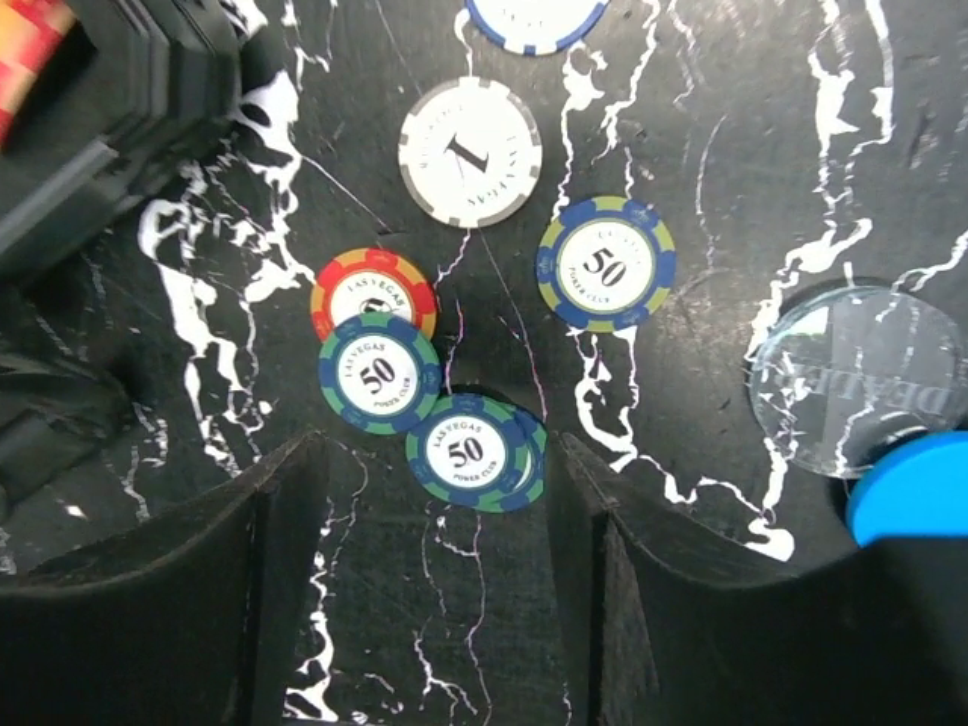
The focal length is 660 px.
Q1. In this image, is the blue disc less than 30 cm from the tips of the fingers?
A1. yes

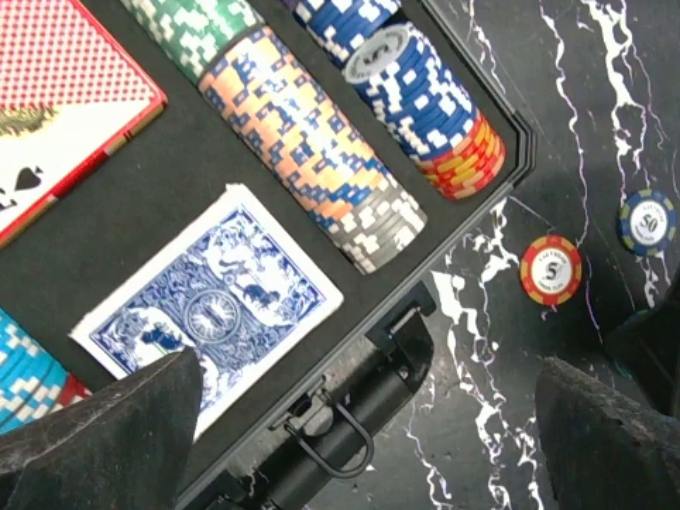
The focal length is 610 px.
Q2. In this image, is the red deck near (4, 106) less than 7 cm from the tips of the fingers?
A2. no

